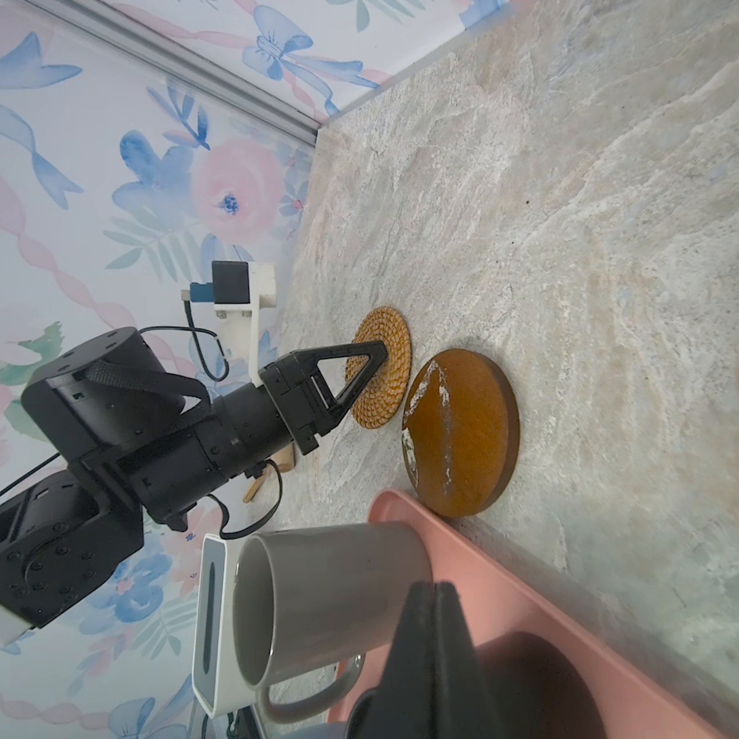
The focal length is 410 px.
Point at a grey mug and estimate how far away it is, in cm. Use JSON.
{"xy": [321, 583], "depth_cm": 24.3}
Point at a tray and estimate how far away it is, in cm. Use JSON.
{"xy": [505, 606], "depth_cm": 24.2}
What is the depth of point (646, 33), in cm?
22.6
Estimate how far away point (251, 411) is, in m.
0.31
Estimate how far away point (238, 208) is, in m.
0.63
